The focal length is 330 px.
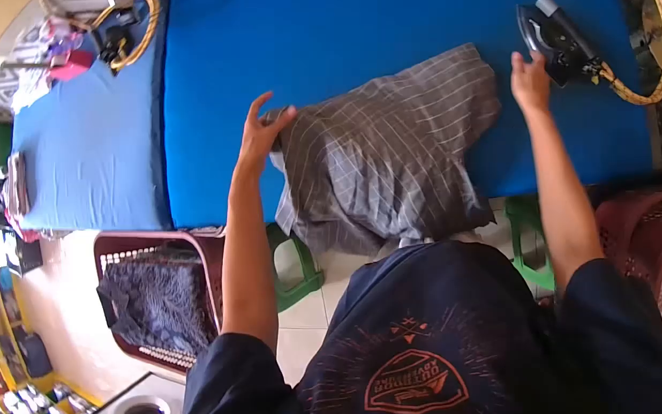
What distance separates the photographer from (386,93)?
0.591 metres

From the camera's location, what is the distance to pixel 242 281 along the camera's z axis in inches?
16.81

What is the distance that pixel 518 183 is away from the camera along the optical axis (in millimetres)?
603

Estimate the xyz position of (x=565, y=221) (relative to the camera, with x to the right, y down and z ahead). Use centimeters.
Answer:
(29.8, 2.8, 34.9)

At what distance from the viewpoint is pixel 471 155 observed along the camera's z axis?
0.586 metres

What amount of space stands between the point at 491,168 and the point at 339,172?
11.77 inches

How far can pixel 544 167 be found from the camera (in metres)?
0.385

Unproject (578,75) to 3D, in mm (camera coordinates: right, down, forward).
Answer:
(503, -262, 498)

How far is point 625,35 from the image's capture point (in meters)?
0.461

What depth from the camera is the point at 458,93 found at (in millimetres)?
537

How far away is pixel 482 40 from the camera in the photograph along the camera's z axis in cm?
66.0

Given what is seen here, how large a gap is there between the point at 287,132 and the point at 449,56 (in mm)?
340

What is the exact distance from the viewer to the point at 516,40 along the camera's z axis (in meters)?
0.620

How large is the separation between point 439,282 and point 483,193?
0.316 m

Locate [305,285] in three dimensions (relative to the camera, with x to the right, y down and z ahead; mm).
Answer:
(-102, 297, 1235)

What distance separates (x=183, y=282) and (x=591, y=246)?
83.7 cm
